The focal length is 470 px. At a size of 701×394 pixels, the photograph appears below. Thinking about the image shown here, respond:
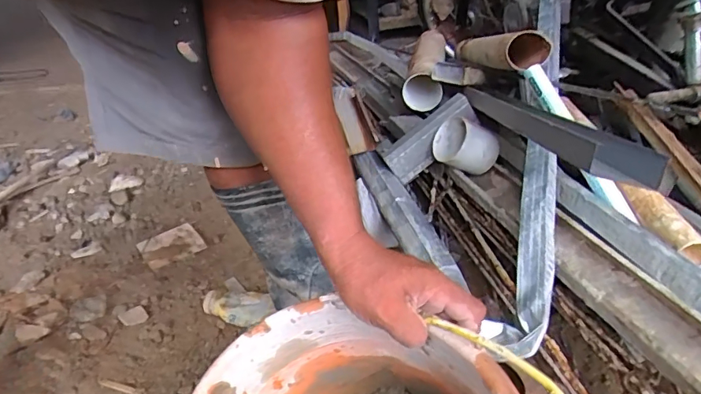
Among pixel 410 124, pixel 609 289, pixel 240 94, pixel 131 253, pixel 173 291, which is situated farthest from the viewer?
pixel 410 124

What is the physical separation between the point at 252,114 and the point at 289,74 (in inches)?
1.83

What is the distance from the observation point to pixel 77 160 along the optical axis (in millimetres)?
1261

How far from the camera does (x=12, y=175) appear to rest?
4.032 feet

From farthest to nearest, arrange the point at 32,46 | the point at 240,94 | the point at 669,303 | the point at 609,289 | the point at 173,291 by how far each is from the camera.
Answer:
the point at 32,46 > the point at 173,291 > the point at 609,289 > the point at 669,303 > the point at 240,94

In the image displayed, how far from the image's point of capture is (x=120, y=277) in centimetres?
88.3

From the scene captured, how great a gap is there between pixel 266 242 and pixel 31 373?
447 mm

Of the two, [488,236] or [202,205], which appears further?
[202,205]

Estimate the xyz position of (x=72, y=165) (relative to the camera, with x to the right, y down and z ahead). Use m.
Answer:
(-0.734, -0.084, 1.245)

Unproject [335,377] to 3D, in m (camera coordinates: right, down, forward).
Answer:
(-0.017, 0.196, 0.513)

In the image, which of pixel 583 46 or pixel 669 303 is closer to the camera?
pixel 669 303

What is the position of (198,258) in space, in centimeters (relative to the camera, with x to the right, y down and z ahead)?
(-30.6, 12.3, 95.4)

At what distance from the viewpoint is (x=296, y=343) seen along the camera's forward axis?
1.557 feet

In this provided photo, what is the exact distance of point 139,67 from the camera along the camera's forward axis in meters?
0.487

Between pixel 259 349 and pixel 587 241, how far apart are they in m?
0.515

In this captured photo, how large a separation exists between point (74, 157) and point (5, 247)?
1.146 feet

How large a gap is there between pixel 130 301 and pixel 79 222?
13.11 inches

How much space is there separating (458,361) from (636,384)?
338mm

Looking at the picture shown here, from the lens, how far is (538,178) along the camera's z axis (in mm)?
752

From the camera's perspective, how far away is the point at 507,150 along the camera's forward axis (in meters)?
0.917

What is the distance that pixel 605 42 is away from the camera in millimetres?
1013

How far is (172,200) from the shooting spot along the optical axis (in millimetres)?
1128

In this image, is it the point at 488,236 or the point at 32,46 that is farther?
the point at 32,46
